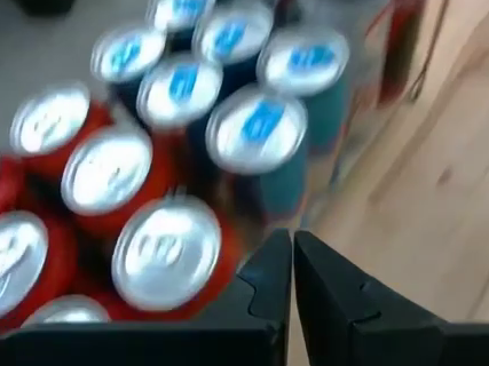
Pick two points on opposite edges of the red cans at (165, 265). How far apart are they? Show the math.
True size ≈ 6.0 cm
Edges: (128, 303), (218, 213)
Size in the image = √((218 − 128)² + (303 − 213)²) = 127 px
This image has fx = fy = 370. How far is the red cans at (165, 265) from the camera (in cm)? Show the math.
Distance = focal length × true size ÷ size in the image = 370 × 6.0 ÷ 127 = 17.5 cm
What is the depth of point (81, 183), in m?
0.21
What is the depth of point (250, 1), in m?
0.25
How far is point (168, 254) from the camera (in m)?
0.18
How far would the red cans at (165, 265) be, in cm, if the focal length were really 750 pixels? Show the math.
Distance = focal length × true size ÷ size in the image = 750 × 6.0 ÷ 127 = 35.4 cm
